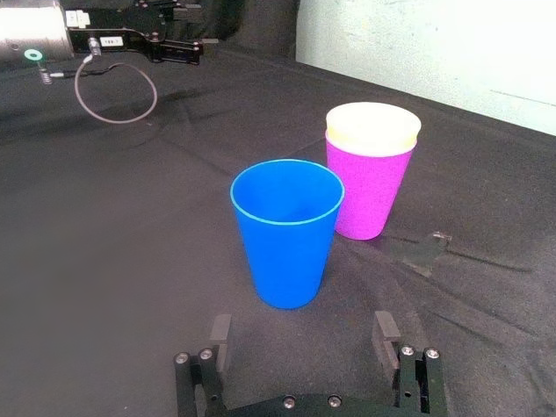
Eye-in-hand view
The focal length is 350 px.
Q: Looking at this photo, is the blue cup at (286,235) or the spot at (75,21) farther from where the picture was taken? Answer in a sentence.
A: Of the blue cup at (286,235) and the spot at (75,21), the camera is farther from the spot at (75,21).
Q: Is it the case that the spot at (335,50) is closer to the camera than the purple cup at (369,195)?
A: no
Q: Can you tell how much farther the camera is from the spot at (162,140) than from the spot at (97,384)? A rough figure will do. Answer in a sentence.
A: With the spot at (97,384) set to zero depth, the spot at (162,140) sits at 9in.
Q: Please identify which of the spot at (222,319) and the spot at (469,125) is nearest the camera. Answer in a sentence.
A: Of the spot at (222,319) and the spot at (469,125), the camera is closer to the spot at (222,319).
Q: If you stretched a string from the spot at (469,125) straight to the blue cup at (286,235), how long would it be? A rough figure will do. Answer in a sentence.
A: A string stretched from the spot at (469,125) to the blue cup at (286,235) would measure 15in.
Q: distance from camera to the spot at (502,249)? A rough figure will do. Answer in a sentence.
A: The range from the camera to the spot at (502,249) is 11in.
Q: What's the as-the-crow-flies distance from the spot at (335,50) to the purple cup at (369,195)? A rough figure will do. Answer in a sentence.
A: The real-world distance between the spot at (335,50) and the purple cup at (369,195) is approximately 32in.
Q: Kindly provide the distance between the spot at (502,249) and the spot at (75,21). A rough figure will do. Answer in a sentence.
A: The spot at (75,21) lies at a distance from the spot at (502,249) of about 18in.
